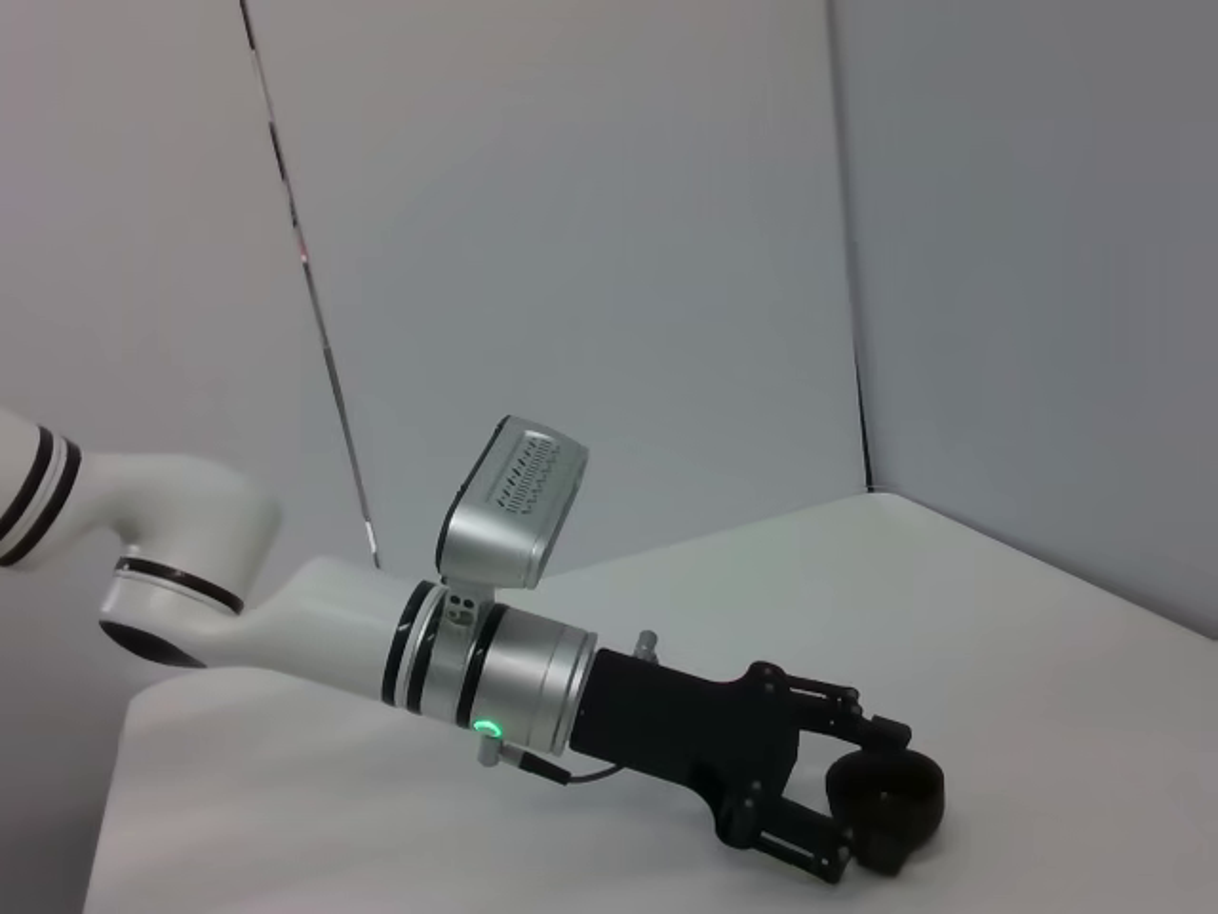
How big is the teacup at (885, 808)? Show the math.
Real size ≈ 5.2 cm
Edge pixels: (885, 751), (885, 874)
Size in the image = 874 − 751 = 123 px
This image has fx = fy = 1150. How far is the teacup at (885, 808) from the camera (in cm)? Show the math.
Depth = focal length × real size ÷ size in the image = 1150 × 5.2 ÷ 123 = 48.6 cm
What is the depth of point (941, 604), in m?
0.73
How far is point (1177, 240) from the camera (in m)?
0.60
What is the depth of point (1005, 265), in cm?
72.8
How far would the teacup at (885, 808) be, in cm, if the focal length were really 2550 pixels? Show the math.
Depth = focal length × real size ÷ size in the image = 2550 × 5.2 ÷ 123 = 107.8 cm
